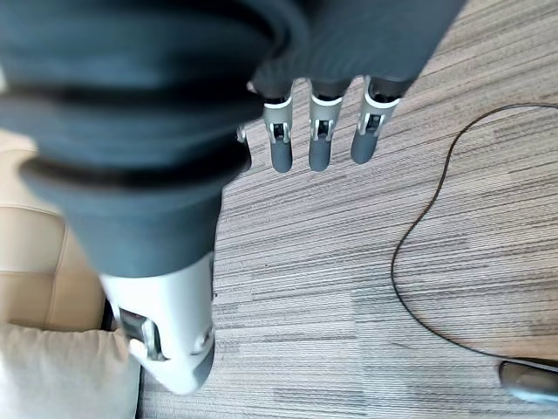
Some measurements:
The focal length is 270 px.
<question>Give the depth of the spot at pixel (318,309) relative to the camera. Use millimetres. Reply in plain English.</question>
<answer>That's 656 millimetres.</answer>
<question>How far back from the lens is the spot at pixel (452,328) (millimetres)? Reply in plain English.</question>
<answer>Approximately 524 millimetres.</answer>
<question>distance from camera to the spot at pixel (277,69) (millimetres)? Reply in plain English.</question>
<answer>Roughly 79 millimetres from the viewpoint.</answer>
<question>Where along the depth axis is the spot at pixel (417,122), counting from the camera (millimetres)? Reply in plain English.</question>
<answer>Somewhere near 654 millimetres.</answer>
<question>How far from the camera would you say the spot at pixel (429,242) is (millimetres)? Reply in plain English.</question>
<answer>Roughly 581 millimetres from the viewpoint.</answer>
